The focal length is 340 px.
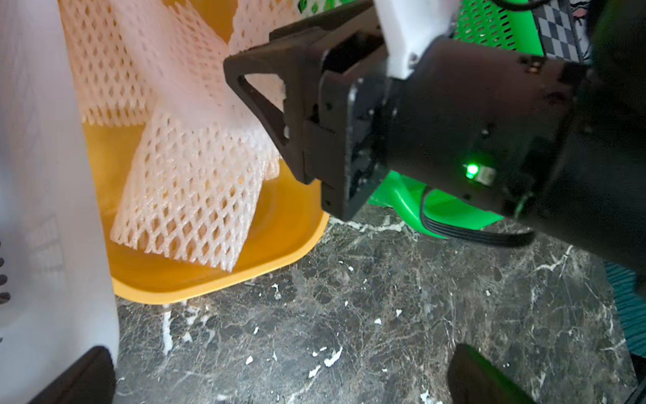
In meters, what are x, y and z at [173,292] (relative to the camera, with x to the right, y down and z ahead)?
(-0.080, 0.044, 0.177)

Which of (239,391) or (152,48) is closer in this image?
(152,48)

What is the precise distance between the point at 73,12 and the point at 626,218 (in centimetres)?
27.6

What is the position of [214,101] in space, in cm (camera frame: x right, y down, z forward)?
(-6.8, -5.8, 20.1)

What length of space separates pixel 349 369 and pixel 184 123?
0.798 ft

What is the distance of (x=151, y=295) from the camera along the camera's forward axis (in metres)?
0.17

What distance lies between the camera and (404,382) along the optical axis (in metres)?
0.36

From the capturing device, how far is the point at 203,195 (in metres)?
0.19

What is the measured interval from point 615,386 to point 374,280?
48.3 centimetres

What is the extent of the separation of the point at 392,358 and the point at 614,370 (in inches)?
17.84

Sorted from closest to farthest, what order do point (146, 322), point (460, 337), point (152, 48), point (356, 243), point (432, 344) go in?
1. point (152, 48)
2. point (146, 322)
3. point (356, 243)
4. point (432, 344)
5. point (460, 337)

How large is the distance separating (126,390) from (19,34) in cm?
20.1

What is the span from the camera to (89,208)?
12.6 centimetres

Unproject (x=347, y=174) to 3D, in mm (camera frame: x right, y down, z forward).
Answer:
(8, -10, 128)

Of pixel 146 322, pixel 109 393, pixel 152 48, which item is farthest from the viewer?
pixel 146 322

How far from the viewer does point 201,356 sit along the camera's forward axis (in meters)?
0.25

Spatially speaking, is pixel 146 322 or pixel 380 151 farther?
pixel 146 322

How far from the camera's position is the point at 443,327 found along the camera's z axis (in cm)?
39.8

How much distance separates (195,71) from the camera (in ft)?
0.64

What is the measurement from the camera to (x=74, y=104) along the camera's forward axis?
0.406ft

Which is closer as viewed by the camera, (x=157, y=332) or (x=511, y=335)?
(x=157, y=332)

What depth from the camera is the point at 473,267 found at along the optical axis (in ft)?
1.45

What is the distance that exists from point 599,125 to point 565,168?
1.2 cm
